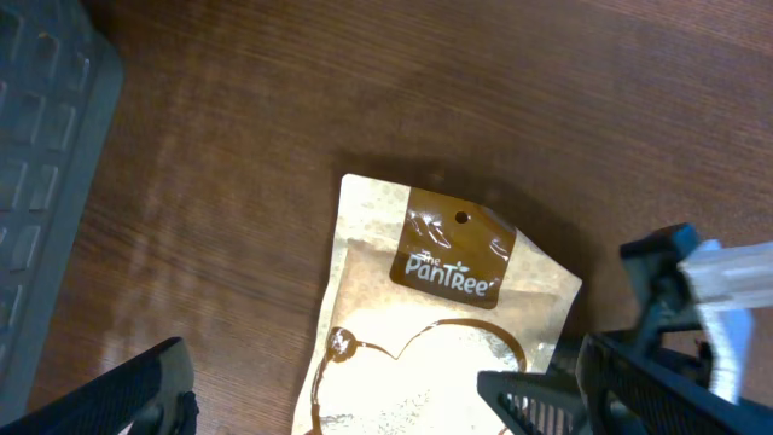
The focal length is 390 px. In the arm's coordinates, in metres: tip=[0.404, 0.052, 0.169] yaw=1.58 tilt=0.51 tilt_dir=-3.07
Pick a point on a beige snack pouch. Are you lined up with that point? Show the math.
Beige snack pouch: pixel (447, 302)
Going straight down, the gripper lands at: (394, 283)
Gap right in the picture: about 0.033 m
Gap up in the picture: about -0.011 m
Picture right, in the arm's axes = (cos(yaw), sin(yaw)) = (cos(1.58), sin(1.58)) = (-0.009, 1.000)
Picture up, in the arm's axes = (-sin(yaw), cos(yaw)) = (-1.000, -0.009)
Move = gap right * picture right + gap up * picture up = 0.033 * (-0.009, 1.000) + (-0.011) * (-1.000, -0.009) = (0.011, 0.033) m
New position = tip + move = (0.404, 0.052) + (0.011, 0.033) = (0.415, 0.085) m
Length of the move = sqrt(0.011^2 + 0.033^2) = 0.035 m
Lined up (within 0.02 m)? 0.035 >= 0.02, so no
